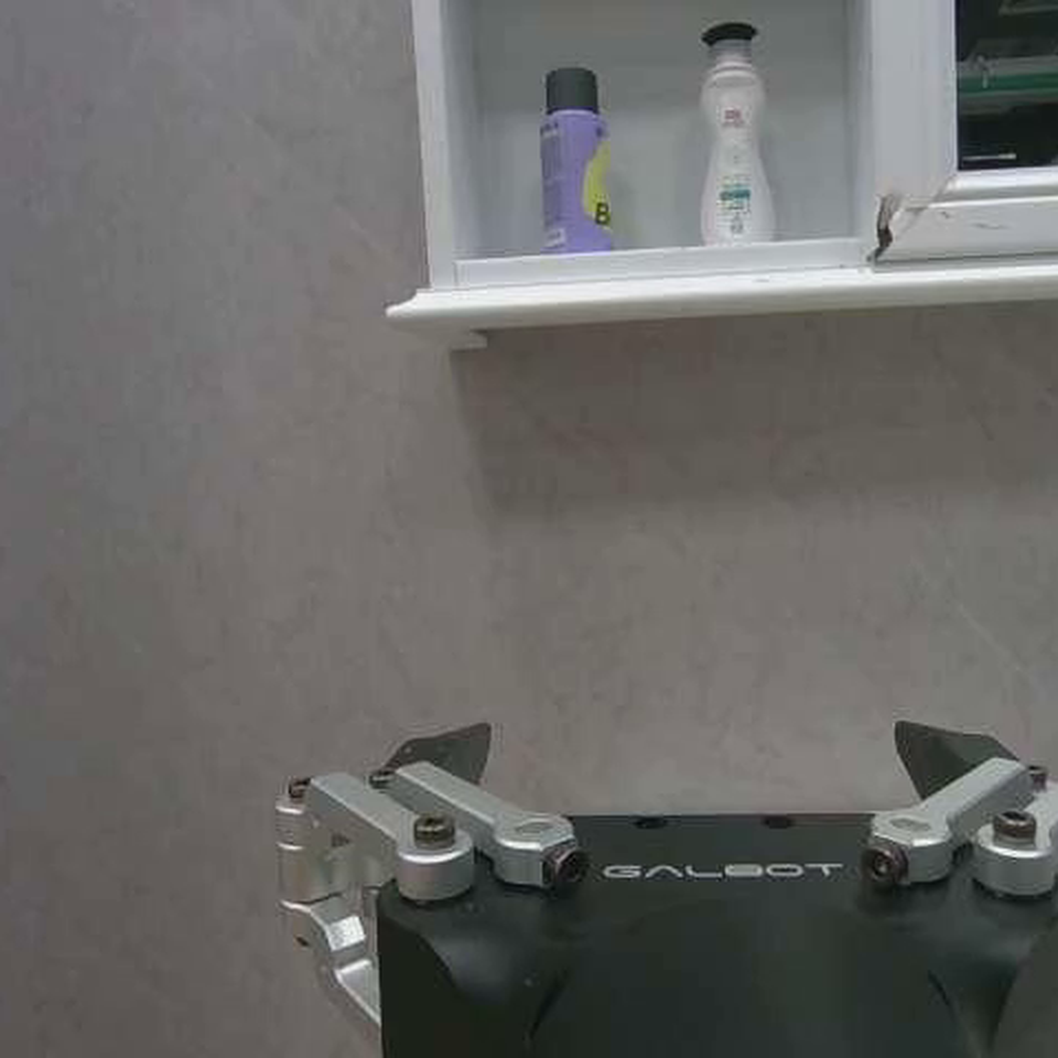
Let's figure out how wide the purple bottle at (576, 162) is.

It measures about 3.7 cm.

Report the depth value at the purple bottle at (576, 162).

It's 55.4 cm away.

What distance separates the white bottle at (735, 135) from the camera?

About 55.8 cm.

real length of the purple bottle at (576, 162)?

I'd guess 11.4 cm.

